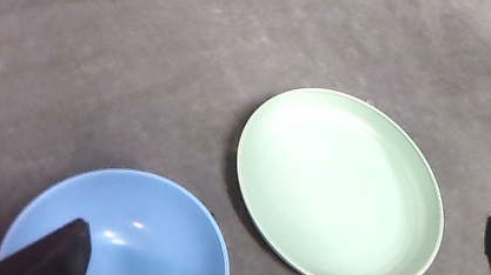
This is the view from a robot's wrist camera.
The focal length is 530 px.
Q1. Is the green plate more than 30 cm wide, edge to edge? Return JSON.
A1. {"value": false}

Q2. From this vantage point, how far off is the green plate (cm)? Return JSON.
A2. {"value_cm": 49.1}

